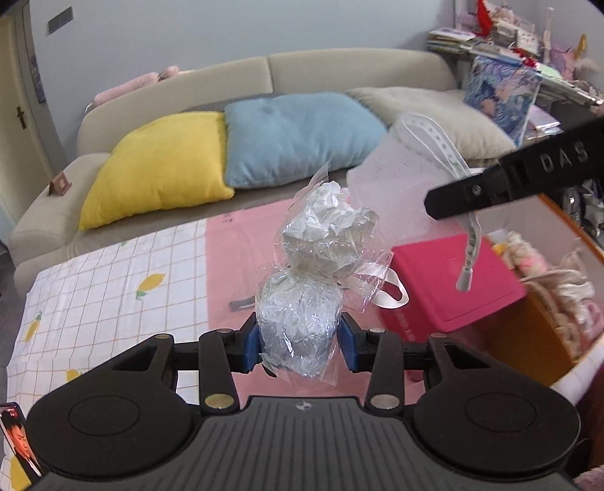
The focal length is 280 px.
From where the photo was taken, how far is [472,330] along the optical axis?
0.801 feet

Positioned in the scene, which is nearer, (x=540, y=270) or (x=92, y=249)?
(x=540, y=270)

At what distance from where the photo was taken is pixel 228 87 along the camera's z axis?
1032 mm

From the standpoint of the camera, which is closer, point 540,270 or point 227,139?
point 540,270

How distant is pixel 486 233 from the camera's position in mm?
445

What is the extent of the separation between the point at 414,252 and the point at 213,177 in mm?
456

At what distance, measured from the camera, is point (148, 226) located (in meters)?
0.58

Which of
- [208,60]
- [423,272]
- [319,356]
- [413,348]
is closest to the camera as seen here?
[413,348]

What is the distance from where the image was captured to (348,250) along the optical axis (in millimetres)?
132

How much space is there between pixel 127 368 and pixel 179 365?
0.74 inches

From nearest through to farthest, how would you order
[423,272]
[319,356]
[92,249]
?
[319,356] → [423,272] → [92,249]

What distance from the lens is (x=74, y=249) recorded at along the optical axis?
57.2cm

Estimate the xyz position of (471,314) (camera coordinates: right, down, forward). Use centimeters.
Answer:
(14.9, 5.5, 21.3)

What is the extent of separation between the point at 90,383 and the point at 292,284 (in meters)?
0.10

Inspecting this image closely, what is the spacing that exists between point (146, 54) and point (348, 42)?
101.6cm

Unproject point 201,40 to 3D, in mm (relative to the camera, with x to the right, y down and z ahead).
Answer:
(-482, -1006, 993)

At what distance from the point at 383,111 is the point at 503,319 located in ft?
2.07

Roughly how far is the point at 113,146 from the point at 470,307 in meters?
1.39

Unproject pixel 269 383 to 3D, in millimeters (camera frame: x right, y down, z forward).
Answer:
(-40, 154, 305)

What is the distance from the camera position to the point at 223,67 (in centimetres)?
100.8

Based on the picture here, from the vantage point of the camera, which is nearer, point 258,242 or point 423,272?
point 423,272

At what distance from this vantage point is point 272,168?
22.98 inches

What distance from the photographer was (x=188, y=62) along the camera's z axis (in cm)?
104.8
